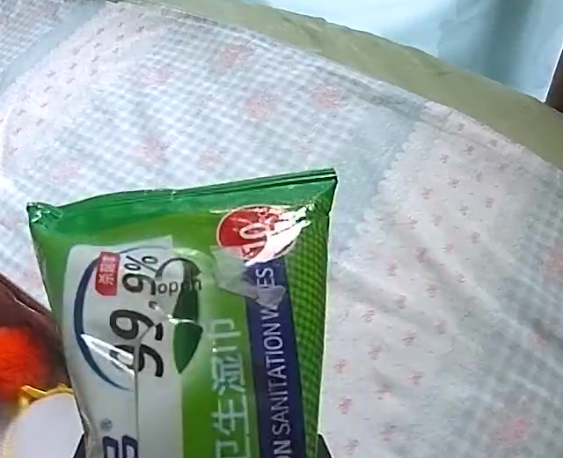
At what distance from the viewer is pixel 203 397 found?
0.091 m

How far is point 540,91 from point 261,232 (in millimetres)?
991

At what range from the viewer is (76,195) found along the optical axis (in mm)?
611

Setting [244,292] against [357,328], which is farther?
[357,328]

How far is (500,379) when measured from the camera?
46.8 centimetres

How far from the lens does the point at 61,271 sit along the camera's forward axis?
100 millimetres

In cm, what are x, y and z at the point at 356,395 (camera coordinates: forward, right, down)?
(46.5, 7.0, 14.5)

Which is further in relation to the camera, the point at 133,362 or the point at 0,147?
the point at 0,147

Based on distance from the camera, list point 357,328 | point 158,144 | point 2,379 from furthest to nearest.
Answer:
1. point 158,144
2. point 357,328
3. point 2,379

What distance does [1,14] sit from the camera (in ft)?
2.968

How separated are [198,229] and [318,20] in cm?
77.8

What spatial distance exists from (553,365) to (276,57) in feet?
1.743

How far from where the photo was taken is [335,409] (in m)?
0.458

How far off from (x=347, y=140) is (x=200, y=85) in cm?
21.9

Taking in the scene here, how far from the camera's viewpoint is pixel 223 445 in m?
0.089

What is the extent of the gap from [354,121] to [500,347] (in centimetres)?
32.4

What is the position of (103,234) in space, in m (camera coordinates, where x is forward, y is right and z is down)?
(0.103, -0.035, 0.001)

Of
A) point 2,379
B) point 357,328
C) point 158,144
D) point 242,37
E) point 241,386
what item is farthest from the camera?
point 242,37

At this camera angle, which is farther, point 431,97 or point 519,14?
point 519,14

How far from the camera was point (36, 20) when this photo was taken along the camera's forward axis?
873 millimetres

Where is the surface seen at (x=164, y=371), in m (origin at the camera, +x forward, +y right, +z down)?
(0.092, -0.021, 0.025)

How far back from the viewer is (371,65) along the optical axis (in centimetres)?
73.1

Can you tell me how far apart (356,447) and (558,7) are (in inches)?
30.95
